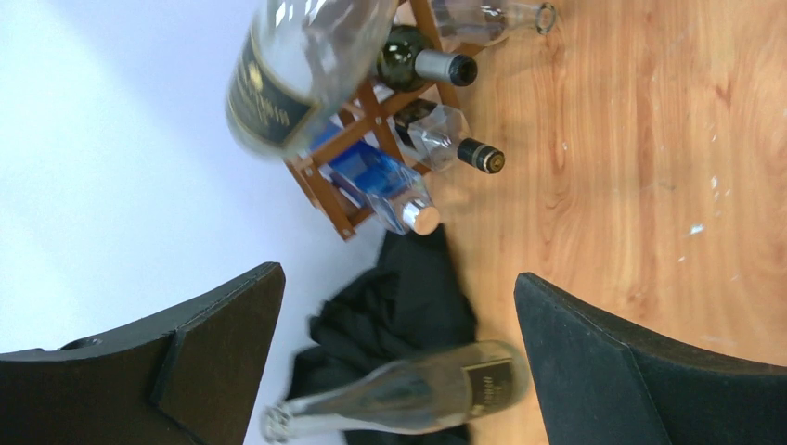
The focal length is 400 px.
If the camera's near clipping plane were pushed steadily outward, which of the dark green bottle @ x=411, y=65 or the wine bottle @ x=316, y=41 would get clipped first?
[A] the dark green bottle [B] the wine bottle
B
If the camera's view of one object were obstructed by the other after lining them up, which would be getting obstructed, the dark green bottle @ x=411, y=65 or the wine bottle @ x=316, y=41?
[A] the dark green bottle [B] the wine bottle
A
